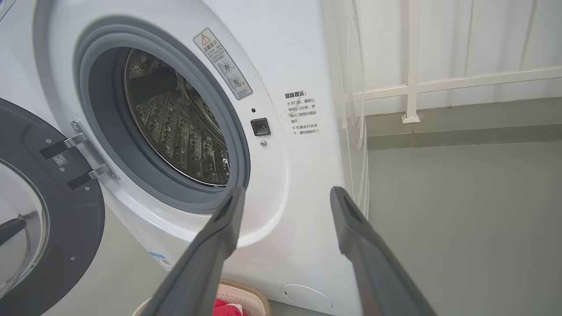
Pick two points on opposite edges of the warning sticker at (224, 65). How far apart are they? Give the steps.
Actual size ≈ 8.1 cm
Edges: (200, 33), (247, 95)
Size in pixels = √((247 − 200)² + (95 − 33)²) = 78 px
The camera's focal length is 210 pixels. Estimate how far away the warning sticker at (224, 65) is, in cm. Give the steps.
Distance from the camera = focal length × actual size / size in pixels = 210 × 8.1 / 78 = 21.8 cm
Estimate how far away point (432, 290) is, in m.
0.443
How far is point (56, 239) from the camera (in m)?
0.384
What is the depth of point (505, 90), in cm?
80.3
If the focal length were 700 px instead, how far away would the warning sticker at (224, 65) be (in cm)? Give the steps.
Distance from the camera = focal length × actual size / size in pixels = 700 × 8.1 / 78 = 72.7 cm
